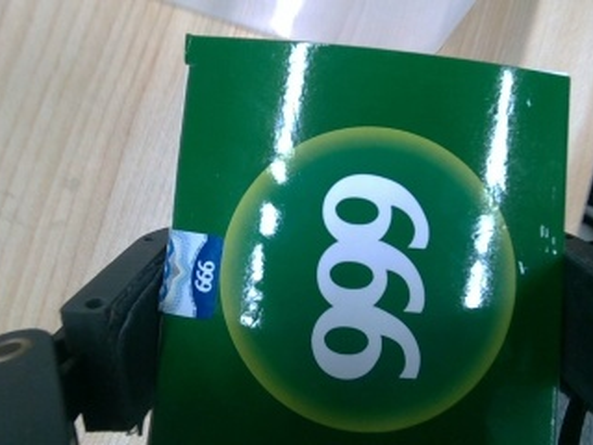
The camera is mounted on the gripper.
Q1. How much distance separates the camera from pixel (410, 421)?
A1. 0.072 meters.

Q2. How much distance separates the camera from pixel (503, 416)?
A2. 0.072 meters.

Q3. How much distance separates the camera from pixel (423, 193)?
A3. 0.074 meters.

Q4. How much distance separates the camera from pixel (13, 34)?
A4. 0.162 meters.

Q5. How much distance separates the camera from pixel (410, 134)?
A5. 0.074 meters.

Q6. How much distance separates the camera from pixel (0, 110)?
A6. 0.160 meters.

